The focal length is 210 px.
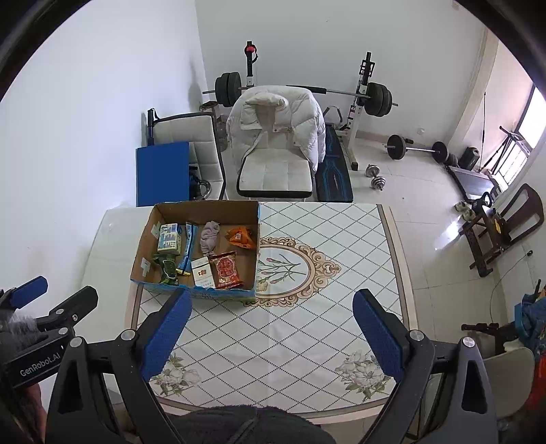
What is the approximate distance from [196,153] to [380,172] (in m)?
1.712

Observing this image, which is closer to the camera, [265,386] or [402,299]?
[265,386]

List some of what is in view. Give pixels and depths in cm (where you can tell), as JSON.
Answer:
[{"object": "oval motif", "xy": [290, 268], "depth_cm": 59.3}, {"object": "white jacket", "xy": [305, 125], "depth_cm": 113.8}, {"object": "table", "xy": [307, 328], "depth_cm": 50.3}, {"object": "dark chair", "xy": [495, 232]}, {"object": "blue board", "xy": [162, 172], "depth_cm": 96.4}]

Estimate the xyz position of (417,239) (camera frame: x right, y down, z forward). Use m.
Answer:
(1.216, 0.064, 1.449)

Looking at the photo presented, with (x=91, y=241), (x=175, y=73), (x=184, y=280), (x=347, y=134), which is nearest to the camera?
(x=184, y=280)

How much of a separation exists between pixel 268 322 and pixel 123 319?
1.504 ft

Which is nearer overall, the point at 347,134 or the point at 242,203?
the point at 242,203

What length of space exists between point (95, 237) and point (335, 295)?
93.7 cm

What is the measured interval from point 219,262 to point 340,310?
357 millimetres

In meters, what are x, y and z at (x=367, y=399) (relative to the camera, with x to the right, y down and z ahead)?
(0.258, 0.448, 0.383)

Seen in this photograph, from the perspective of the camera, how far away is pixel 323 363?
0.451m

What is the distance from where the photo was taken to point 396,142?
6.053 feet

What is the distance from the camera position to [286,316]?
0.521 metres

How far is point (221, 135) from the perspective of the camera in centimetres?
192.6

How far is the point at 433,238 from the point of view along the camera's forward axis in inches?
57.18

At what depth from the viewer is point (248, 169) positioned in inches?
48.69

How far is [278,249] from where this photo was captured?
62.6cm

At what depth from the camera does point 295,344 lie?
1.578 feet
